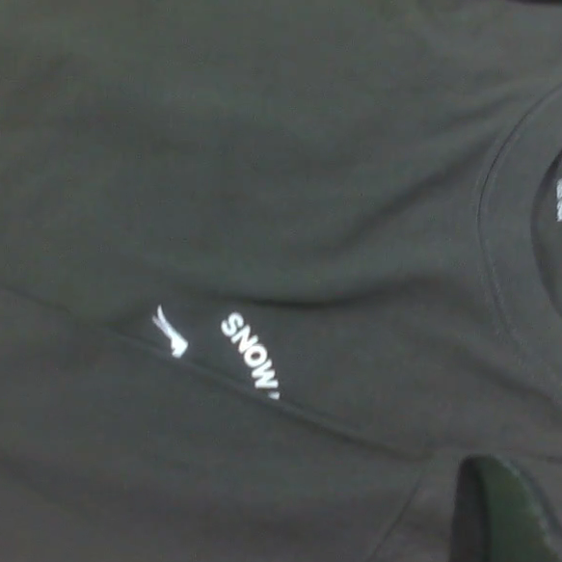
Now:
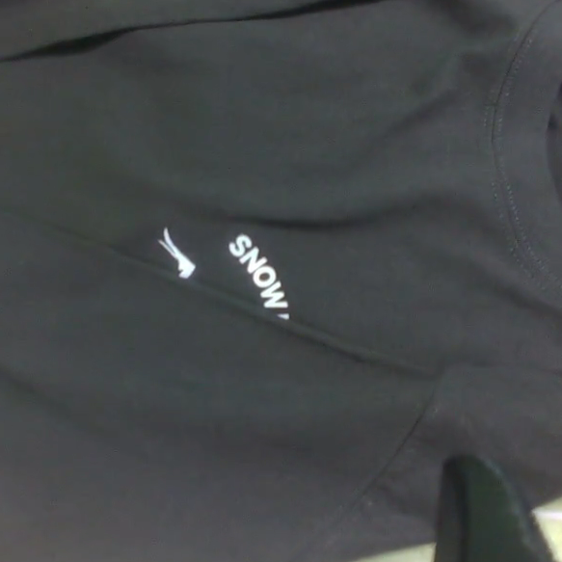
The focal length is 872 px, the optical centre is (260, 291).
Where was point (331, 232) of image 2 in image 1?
[321, 313]
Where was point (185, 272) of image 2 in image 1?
[177, 350]
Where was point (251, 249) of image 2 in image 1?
[242, 327]
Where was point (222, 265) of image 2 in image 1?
[214, 344]
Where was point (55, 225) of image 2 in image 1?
[50, 303]
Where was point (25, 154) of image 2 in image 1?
[21, 232]
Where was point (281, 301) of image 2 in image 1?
[272, 380]
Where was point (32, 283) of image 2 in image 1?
[26, 361]
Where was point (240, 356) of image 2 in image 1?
[231, 436]
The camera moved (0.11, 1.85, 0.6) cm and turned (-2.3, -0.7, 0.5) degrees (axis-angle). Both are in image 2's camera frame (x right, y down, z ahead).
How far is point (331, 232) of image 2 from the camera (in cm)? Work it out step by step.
In image 1: (321, 313)
Lens distortion: small
With the camera's turn undone = (321, 313) rotated by (2.3, 0.7, -0.5) degrees = (332, 277)
Parallax in y = 277 - 232 = 45 px
Pixels from centre = 277 - 291 = -14 px
Depth = (focal length * move down - pixels from centre * move ahead) / parallax = (872 * 1.85 - (-14) * 0.6) / 45 = (1613.2 - (-8.4)) / 45 = 1621.6 / 45 = 36.0 cm
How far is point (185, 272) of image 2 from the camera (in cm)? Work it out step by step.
In image 1: (177, 350)
Lens distortion: small
With the camera's turn undone = (177, 350) rotated by (2.3, 0.7, -0.5) degrees = (188, 316)
Parallax in y = 316 - 272 = 44 px
Pixels from centre = 316 - 291 = 25 px
Depth = (focal length * move down - pixels from centre * move ahead) / parallax = (872 * 1.85 - 25 * 0.6) / 44 = (1613.2 - 15) / 44 = 1598.2 / 44 = 36.3 cm
